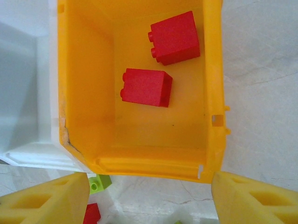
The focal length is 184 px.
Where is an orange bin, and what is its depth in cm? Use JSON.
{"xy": [214, 93], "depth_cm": 11.0}
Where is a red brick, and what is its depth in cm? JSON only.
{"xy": [92, 214], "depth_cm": 21.3}
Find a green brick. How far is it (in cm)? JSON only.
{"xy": [99, 182], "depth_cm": 20.4}
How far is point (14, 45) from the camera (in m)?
0.223
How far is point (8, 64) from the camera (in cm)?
21.7
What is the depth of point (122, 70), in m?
0.210
